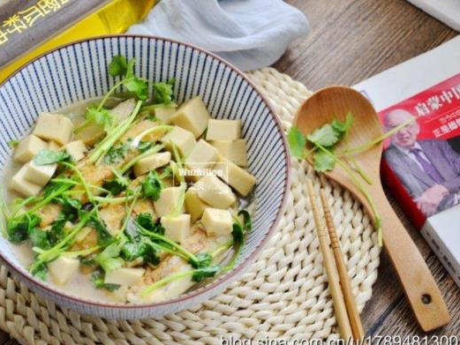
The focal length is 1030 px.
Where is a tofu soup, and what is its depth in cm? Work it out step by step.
Location: (129, 194)
Endpoints: (0, 212), (252, 176)
Apparent size = sqrt((252 - 0)**2 + (212 - 176)**2) = 255 px
True size ~ 17.0 cm
Distance from the camera = focal length * true size / apparent size = 1030 * 17.0 / 255 = 68.7 cm
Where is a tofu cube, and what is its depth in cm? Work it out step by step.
Location: (54, 128)
Endpoints: (37, 123), (71, 132)
Apparent size = sqrt((71 - 37)**2 + (132 - 123)**2) = 35 px
True size ~ 2.4 cm
Distance from the camera = focal length * true size / apparent size = 1030 * 2.4 / 35 = 70.6 cm
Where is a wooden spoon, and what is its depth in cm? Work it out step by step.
Location: (371, 166)
Endpoints: (325, 88), (440, 326)
Apparent size = sqrt((440 - 325)**2 + (326 - 88)**2) = 264 px
True size ~ 19.1 cm
Distance from the camera = focal length * true size / apparent size = 1030 * 19.1 / 264 = 74.5 cm
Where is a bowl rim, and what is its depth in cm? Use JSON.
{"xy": [155, 303], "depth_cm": 62.3}
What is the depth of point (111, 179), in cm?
69.9
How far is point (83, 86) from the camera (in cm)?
74.3
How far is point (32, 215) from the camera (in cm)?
67.5
